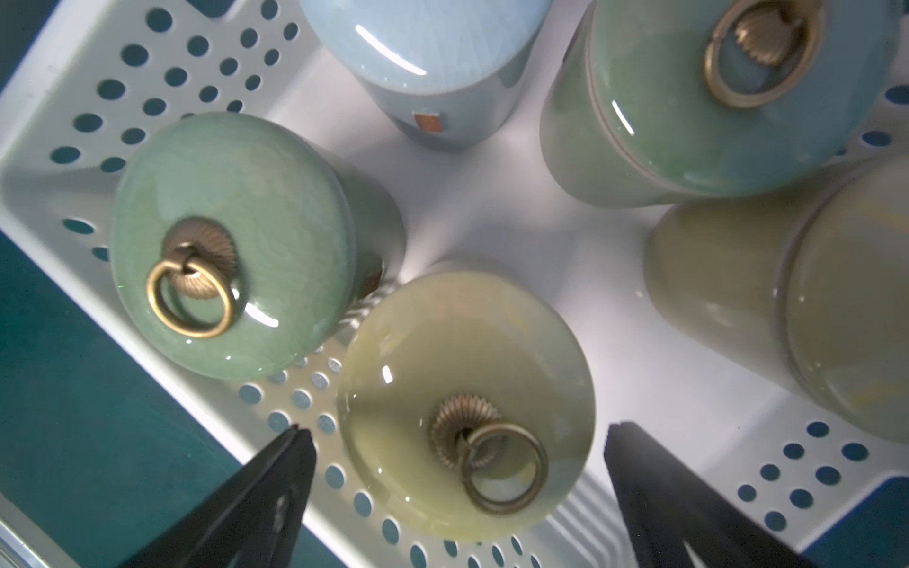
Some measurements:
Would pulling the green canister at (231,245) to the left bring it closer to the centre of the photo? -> No
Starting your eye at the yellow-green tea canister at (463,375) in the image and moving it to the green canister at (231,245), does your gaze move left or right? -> Left
